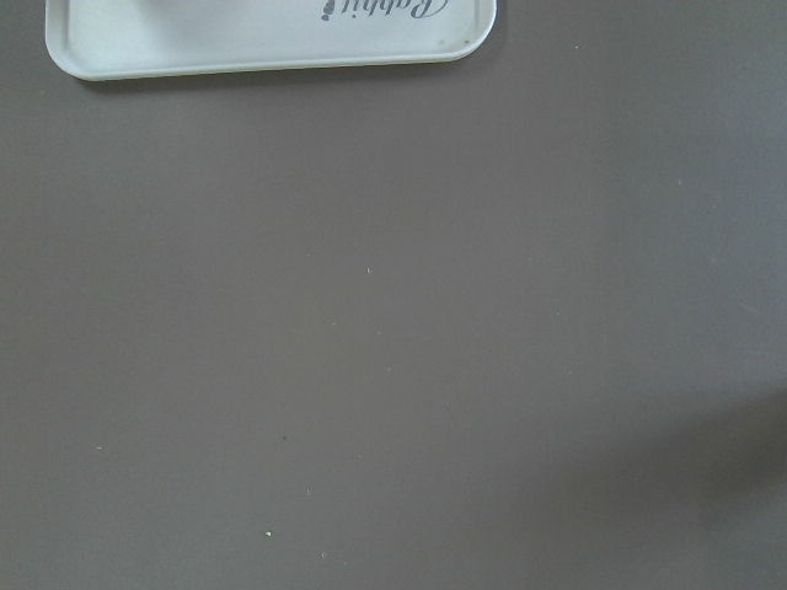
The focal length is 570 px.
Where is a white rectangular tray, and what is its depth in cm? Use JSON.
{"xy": [100, 39], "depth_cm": 39.7}
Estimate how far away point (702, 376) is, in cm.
36.0
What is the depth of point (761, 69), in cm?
37.3
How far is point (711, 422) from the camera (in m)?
0.358
